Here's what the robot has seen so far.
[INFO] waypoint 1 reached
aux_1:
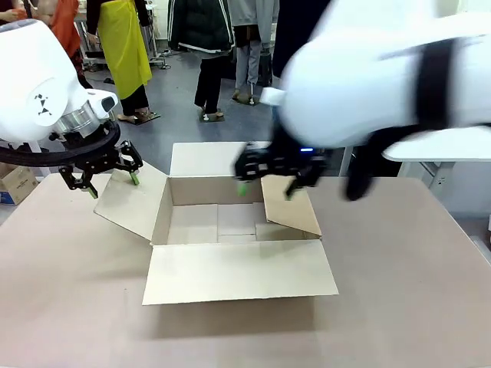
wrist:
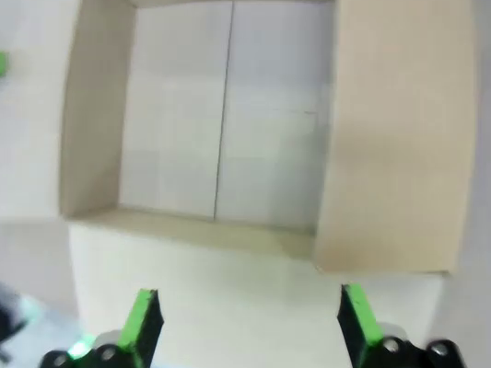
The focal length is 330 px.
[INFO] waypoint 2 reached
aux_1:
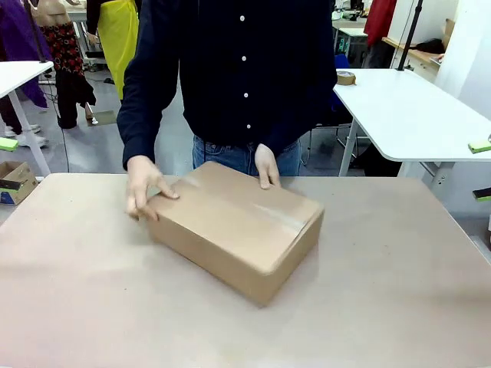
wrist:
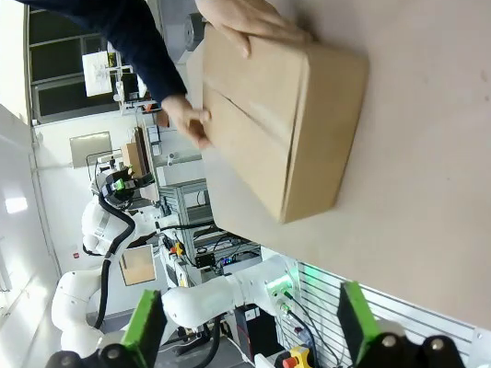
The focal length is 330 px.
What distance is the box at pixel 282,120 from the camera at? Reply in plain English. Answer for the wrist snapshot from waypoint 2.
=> The camera sees the box at pixel 282,120 at a depth of 44.0cm.
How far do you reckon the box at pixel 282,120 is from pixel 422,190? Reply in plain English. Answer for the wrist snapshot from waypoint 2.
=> Straight-line distance, the box at pixel 282,120 to pixel 422,190: 20.3cm.
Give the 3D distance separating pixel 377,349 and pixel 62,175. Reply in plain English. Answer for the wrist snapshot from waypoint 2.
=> distance from pixel 377,349 to pixel 62,175 is roughly 572.7cm
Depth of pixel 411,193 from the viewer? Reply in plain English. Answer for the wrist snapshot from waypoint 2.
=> Looking through the camera, pixel 411,193 is about 38.4cm away.
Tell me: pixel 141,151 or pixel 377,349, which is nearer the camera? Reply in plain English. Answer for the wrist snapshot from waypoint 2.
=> Out of pixel 141,151 and pixel 377,349, closest to the camera is pixel 377,349.
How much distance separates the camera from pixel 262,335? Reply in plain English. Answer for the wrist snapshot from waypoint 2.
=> In camera coordinates, pixel 262,335 has a depth of 216.4cm.
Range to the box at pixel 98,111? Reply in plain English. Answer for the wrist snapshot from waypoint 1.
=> The box at pixel 98,111 has a depth from the camera of 32.9cm.
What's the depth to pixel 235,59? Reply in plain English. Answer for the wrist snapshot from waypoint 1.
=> The depth of pixel 235,59 is 34.3cm.
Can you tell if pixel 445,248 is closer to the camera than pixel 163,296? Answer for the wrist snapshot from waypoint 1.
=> Yes.
